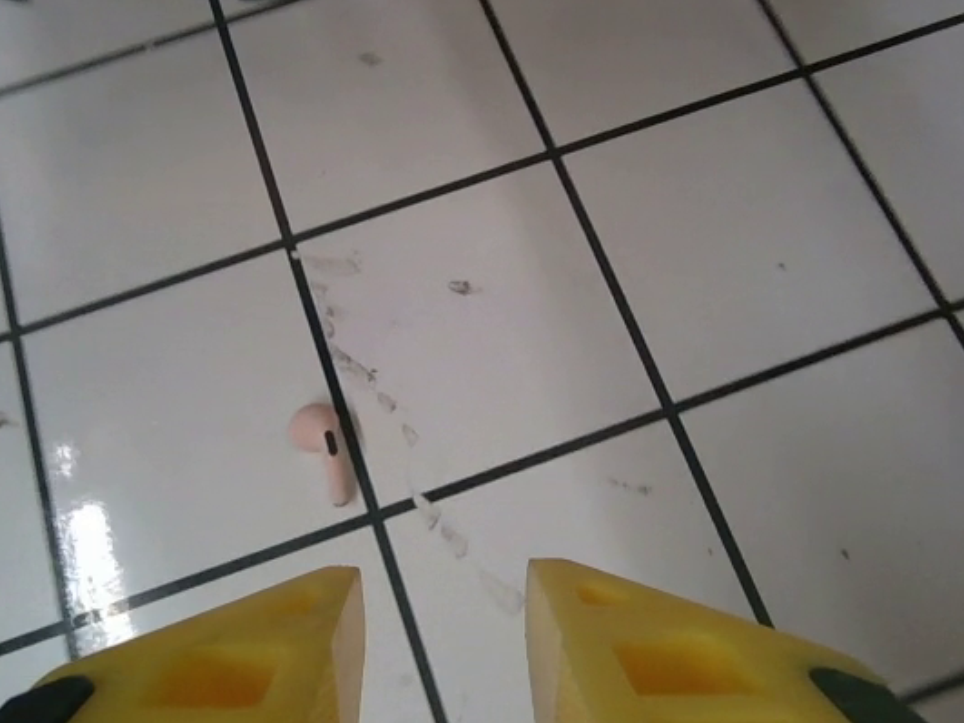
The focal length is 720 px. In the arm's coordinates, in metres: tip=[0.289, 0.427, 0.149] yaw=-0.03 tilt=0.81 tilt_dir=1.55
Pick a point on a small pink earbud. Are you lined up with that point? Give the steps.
Small pink earbud: at (314, 435)
Spot straight below the gripper: (444, 596)
Offset right in the image ≈ -0.040 m
Offset up in the image ≈ 0.049 m
Image right, in the arm's axes = (cos(yaw), sin(yaw)) = (cos(-0.03), sin(-0.03)) = (1.000, -0.030)
Image up, in the arm's axes = (-sin(yaw), cos(yaw)) = (0.030, 1.000)
Move = offset right × image right + offset up × image up = -0.040 × (1.000, -0.030) + 0.049 × (0.030, 1.000) = (-0.039, 0.050) m
Goal = tip + move = (0.289, 0.427) + (-0.039, 0.050) = (0.250, 0.477) m
Distance to move = √((-0.039)² + 0.050²) = 0.063 m
Lined up (within 0.02 m)? 0.063 ≥ 0.02, so no
